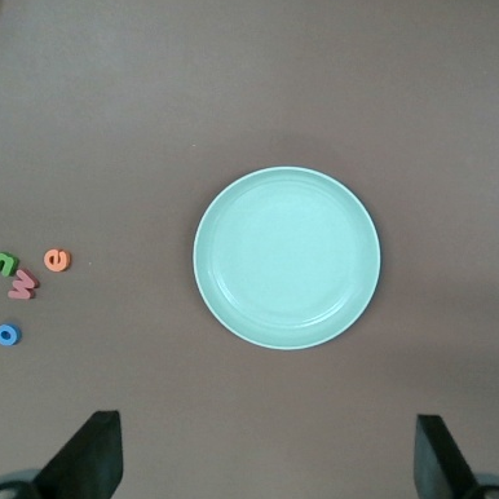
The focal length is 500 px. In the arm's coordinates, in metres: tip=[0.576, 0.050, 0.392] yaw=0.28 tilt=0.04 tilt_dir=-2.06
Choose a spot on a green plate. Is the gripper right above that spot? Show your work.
Green plate: at (286, 257)
Going straight down, the gripper lands at: (302, 246)
Gap right in the picture ≈ -0.018 m
Gap up in the picture ≈ -0.012 m
Picture right, in the arm's axes = (cos(yaw), sin(yaw)) = (cos(0.28), sin(0.28)) = (0.961, 0.276)
Picture up, in the arm's axes = (-sin(yaw), cos(yaw)) = (-0.276, 0.961)
Move = gap right × picture right + gap up × picture up = -0.018 × (0.961, 0.276) + (-0.012) × (-0.276, 0.961) = (-0.014, -0.017) m
Goal = tip + move = (0.576, 0.050) + (-0.014, -0.017) = (0.562, 0.033) m
Distance to move = √((-0.014)² + (-0.017)²) = 0.022 m
Lined up (within 0.02 m)? 0.022 ≥ 0.02, so no
